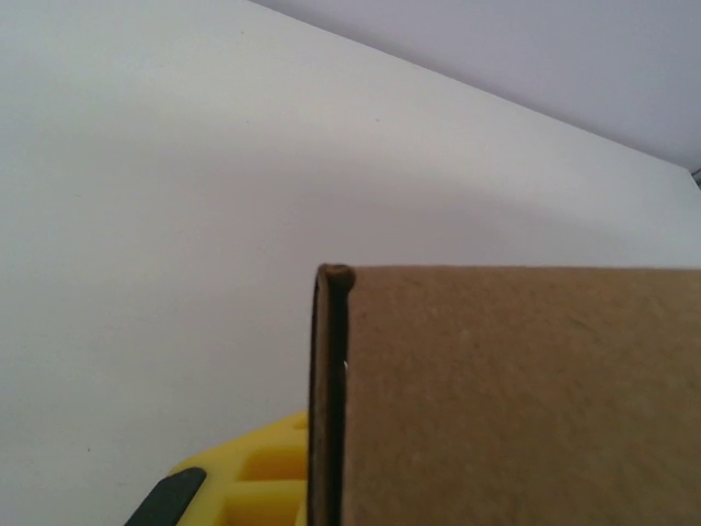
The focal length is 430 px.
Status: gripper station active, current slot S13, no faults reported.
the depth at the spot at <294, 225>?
approx. 27.2 cm
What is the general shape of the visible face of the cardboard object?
Rectangular, with straight edges.
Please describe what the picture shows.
The picture shows a brown cardboard box in the foreground, partly covering a yellow object with a dark tip, against a plain white surface and a pale wall-like surface.
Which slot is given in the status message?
Slot S13.
